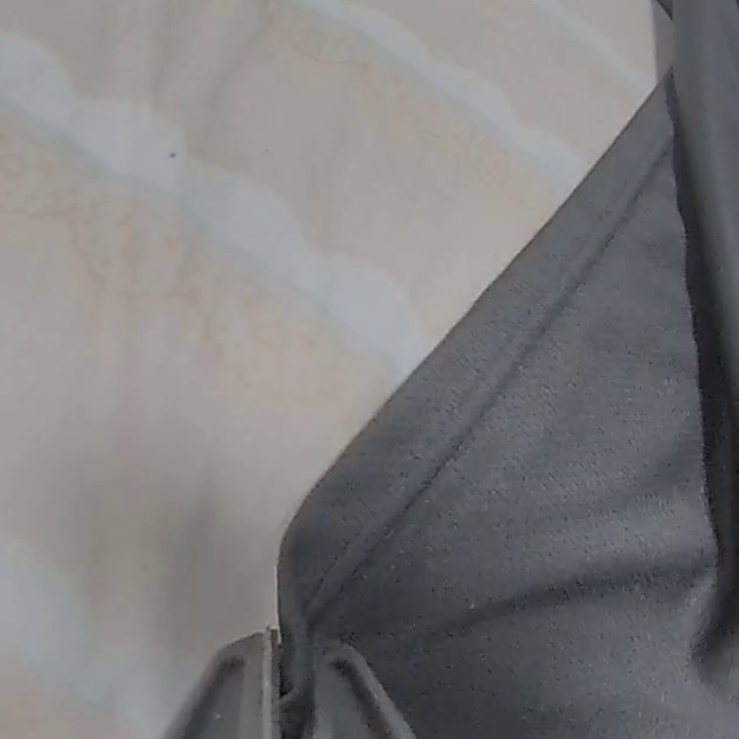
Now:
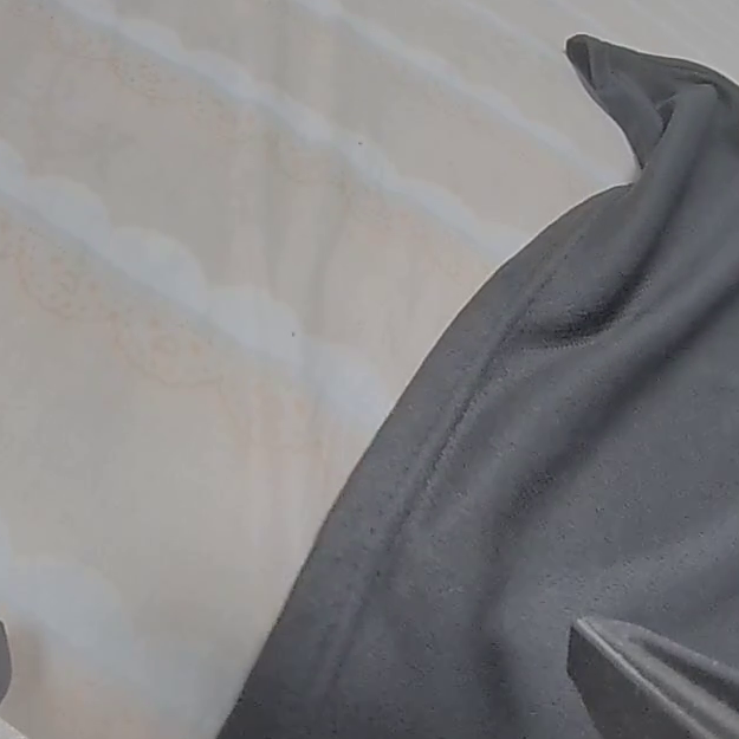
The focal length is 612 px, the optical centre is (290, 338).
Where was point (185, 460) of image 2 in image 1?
[14, 307]
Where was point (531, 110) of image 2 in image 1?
out of view
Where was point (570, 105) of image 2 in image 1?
out of view
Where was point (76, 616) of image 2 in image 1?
out of view
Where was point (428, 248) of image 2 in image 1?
[367, 79]
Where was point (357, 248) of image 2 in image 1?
[275, 68]
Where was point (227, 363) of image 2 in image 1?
[85, 189]
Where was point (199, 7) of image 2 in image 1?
out of view
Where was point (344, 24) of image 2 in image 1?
out of view
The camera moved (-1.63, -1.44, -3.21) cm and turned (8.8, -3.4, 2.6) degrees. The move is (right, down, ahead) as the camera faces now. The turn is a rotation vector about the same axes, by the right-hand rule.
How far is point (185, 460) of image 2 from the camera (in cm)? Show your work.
Match in image 1: (14, 307)
Lens distortion: too large to triangulate
Estimated depth: about 12.8 cm
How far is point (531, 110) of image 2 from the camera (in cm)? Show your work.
Match in image 1: out of view, so can't triangulate
Estimated depth: about 23.7 cm
